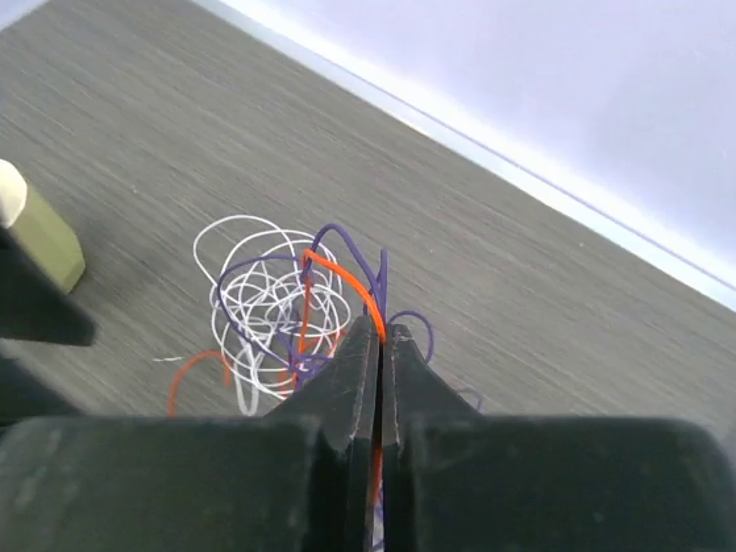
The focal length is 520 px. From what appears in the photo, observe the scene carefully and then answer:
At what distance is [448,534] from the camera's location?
0.03m

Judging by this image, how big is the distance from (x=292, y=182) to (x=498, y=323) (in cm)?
23.9

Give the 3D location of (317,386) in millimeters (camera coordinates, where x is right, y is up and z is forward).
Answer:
(-9, -20, 95)

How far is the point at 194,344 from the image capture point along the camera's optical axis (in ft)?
1.44

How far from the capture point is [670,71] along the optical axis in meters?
0.37

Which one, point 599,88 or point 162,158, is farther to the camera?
point 162,158

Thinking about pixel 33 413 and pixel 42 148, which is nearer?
pixel 33 413

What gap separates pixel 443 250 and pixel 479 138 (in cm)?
14.5

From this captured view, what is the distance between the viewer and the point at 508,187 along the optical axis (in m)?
0.51

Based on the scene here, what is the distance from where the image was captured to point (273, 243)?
18.94 inches

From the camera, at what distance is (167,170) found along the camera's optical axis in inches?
20.26

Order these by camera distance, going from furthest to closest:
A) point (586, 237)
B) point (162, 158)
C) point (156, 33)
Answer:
point (156, 33)
point (162, 158)
point (586, 237)

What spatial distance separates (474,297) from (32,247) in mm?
351

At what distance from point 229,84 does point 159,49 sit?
0.324 feet

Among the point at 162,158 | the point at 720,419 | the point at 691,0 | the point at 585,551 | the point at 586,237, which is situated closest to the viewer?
the point at 585,551

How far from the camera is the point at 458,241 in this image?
0.48 m

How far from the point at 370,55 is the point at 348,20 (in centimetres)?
4.3

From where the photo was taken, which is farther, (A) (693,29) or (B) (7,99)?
(B) (7,99)

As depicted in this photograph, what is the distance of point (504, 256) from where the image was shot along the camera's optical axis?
1.568 feet

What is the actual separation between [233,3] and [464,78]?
315 mm

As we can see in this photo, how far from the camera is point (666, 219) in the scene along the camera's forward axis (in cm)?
47.3

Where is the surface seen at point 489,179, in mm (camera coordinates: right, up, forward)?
(122, 97, 515)

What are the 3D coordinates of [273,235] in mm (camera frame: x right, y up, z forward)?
(-88, 38, 485)
